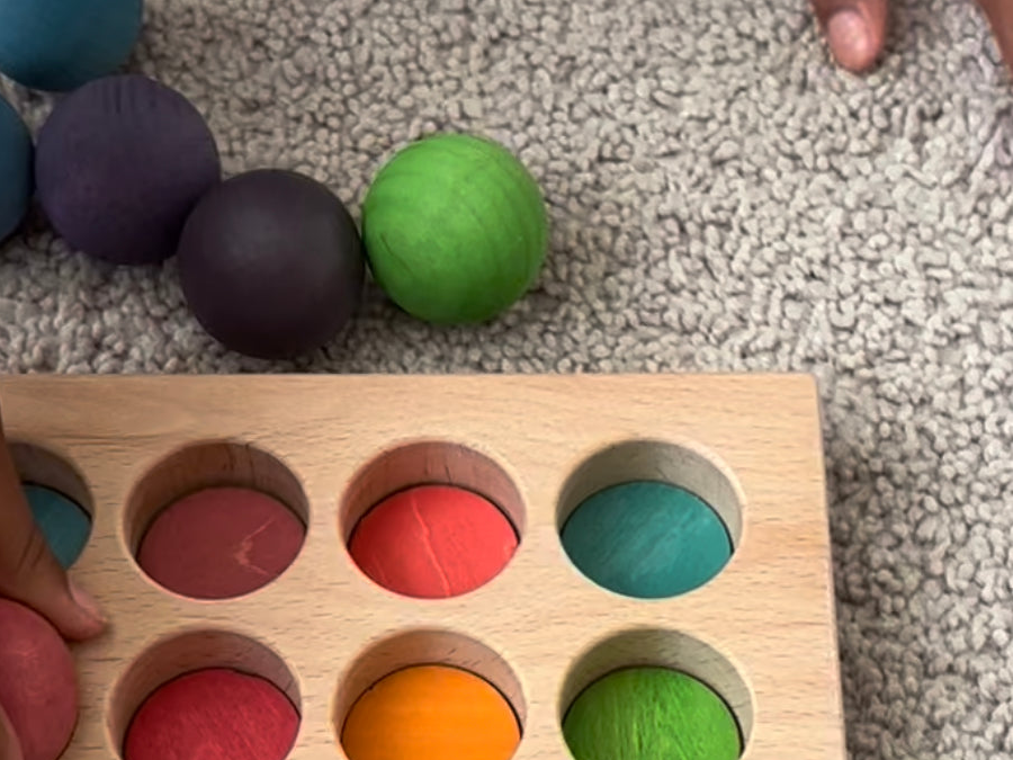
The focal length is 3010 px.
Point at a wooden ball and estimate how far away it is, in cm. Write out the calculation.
Pixel: (271, 265)
Opposite edges: (222, 184), (321, 347)
Span in pixels = √((321 - 222)² + (347 - 184)²) = 191 px
True span ≈ 4.1 cm
Distance from the camera = focal length · true span / span in pixels = 3010 · 4.1 / 191 = 64.6 cm
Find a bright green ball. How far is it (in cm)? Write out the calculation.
Pixel: (454, 228)
Opposite edges: (438, 135), (472, 321)
Span in pixels = √((472 - 438)² + (321 - 135)²) = 189 px
True span ≈ 4.1 cm
Distance from the camera = focal length · true span / span in pixels = 3010 · 4.1 / 189 = 65.3 cm
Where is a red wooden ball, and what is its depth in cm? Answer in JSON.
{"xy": [25, 673], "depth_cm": 58.2}
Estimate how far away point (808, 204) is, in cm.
68.8
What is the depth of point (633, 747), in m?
0.604
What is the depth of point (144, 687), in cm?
61.2
